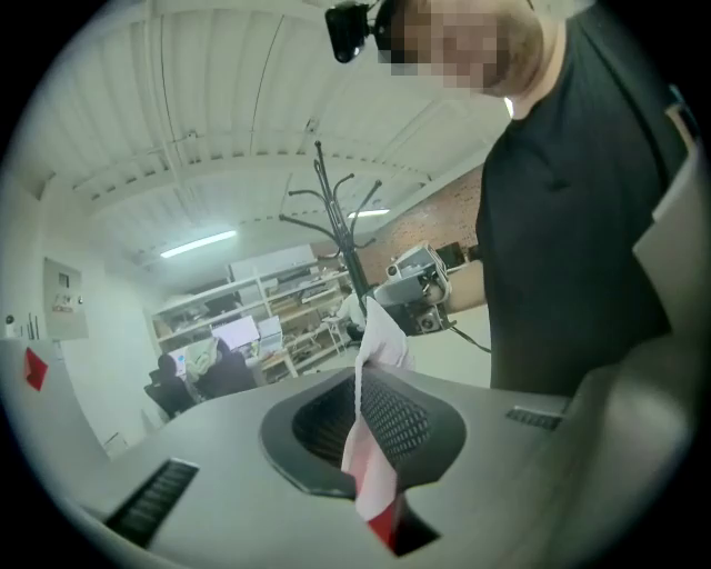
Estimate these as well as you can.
Please tell me the depth of the surface at x=448, y=179 as seen from the camera.
A. 5.80 m
B. 24.08 m
C. 2.84 m
D. 11.81 m
C

Measured from the camera, is the surface at x=314, y=187 farther than the surface at x=351, y=210?
A. No
B. Yes
A

how far away is the surface at x=384, y=155 from the camera in this shot
A. 5.94 m
B. 3.60 m
C. 2.18 m
D. 1.32 m
C

whats closer to the camera the surface at x=444, y=215 or the surface at x=246, y=348
A. the surface at x=444, y=215
B. the surface at x=246, y=348
B

Any idea how far the surface at x=351, y=210 is from the surface at x=448, y=179?
A. 2.20 m
B. 1.11 m
A

